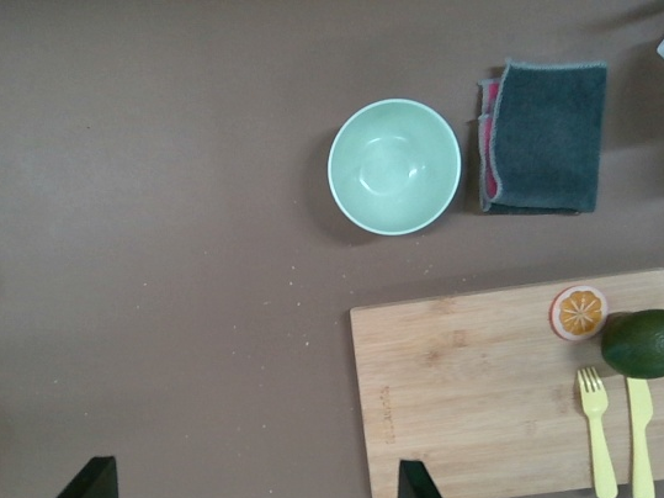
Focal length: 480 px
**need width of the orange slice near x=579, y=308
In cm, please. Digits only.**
5.8

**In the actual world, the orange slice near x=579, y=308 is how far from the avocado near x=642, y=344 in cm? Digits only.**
6.4

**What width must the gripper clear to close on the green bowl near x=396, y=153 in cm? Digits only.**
11.8

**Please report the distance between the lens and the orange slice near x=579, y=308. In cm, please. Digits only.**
48.4

